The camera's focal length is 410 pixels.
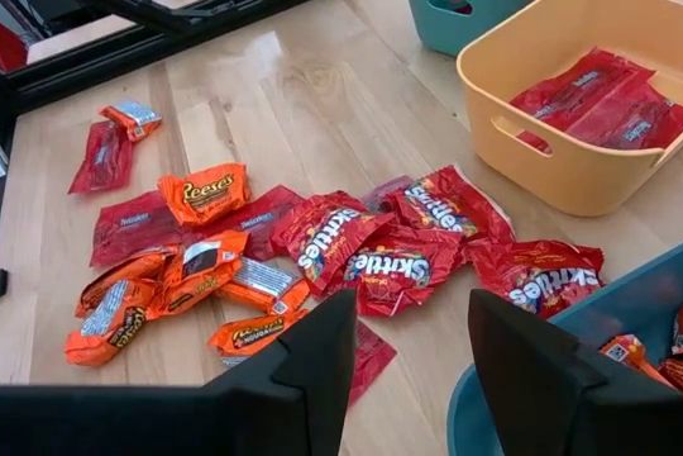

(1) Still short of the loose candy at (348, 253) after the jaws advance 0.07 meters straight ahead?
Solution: Yes
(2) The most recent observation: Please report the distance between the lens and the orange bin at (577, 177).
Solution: 0.245 meters
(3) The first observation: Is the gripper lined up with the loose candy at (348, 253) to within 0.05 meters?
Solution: No
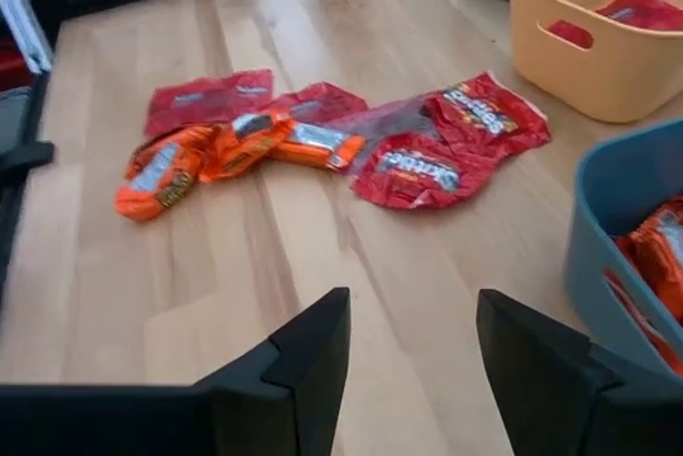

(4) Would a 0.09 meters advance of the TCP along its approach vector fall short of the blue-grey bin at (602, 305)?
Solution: No
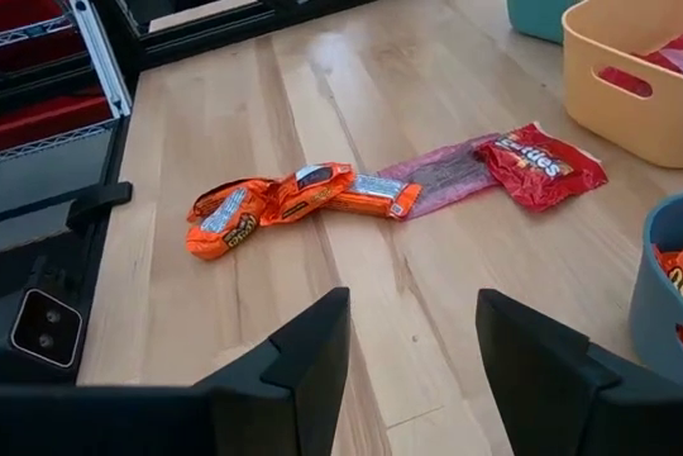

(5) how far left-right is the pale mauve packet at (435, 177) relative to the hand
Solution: Right: 0.035 meters
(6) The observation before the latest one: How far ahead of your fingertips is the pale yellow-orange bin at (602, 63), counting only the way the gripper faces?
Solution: 0.189 meters
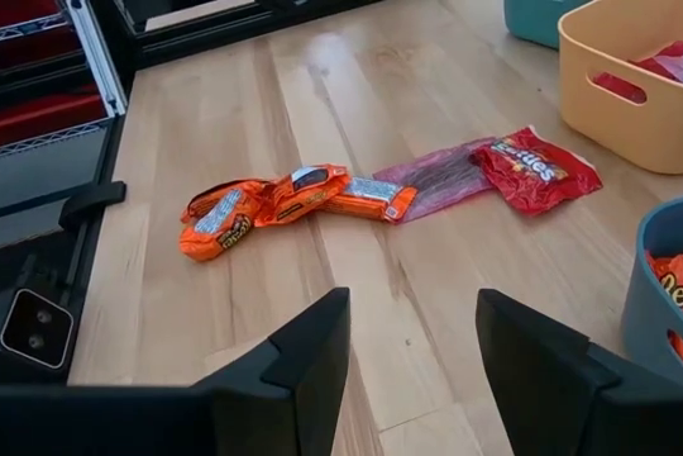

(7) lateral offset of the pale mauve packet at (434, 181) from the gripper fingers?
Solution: Right: 0.034 meters
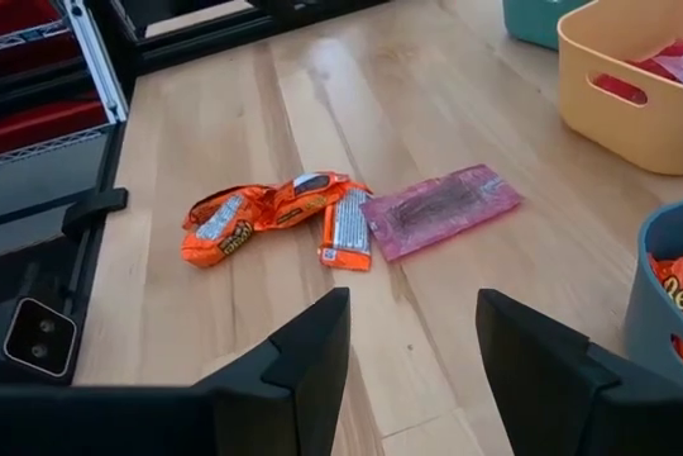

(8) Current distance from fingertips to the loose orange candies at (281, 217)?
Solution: 0.223 meters
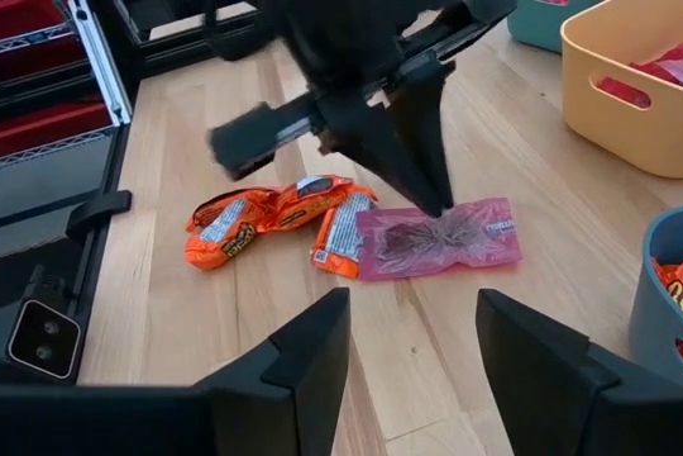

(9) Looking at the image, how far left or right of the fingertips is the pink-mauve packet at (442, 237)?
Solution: Right: 0.035 meters
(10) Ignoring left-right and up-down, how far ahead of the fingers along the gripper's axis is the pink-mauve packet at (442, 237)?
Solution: 0.178 meters
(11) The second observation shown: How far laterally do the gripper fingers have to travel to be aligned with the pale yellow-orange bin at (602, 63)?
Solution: Right: 0.135 meters
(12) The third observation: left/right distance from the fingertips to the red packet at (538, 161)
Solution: Right: 0.109 meters
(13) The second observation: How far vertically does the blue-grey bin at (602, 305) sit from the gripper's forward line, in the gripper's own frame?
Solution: Down: 0.042 meters
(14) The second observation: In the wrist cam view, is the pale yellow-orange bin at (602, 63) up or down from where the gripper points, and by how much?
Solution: Up: 0.064 meters
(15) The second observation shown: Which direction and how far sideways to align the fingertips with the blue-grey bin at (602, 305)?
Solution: Right: 0.092 meters
